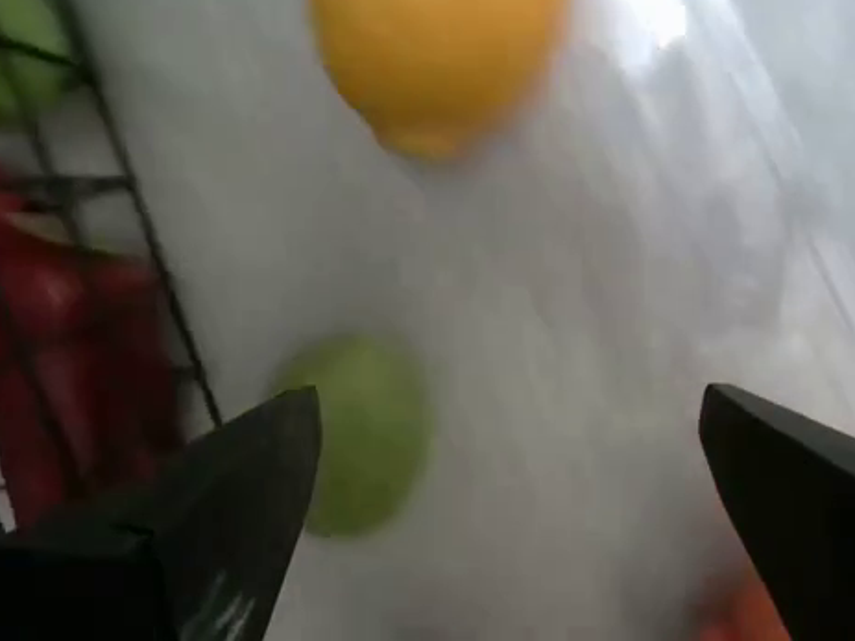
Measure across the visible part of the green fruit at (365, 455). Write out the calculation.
Actual size ≈ 5.9 cm
Edges: (337, 334), (382, 523)
Size in pixels = √((382 - 337)² + (523 - 334)²) = 194 px
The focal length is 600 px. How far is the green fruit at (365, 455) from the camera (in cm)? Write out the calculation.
Depth = focal length × actual size / size in pixels = 600 × 5.9 / 194 = 18.2 cm
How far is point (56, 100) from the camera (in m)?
0.17
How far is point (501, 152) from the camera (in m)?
0.15
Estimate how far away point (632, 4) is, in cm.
13.4
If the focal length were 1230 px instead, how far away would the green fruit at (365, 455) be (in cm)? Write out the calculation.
Depth = focal length × actual size / size in pixels = 1230 × 5.9 / 194 = 37.4 cm
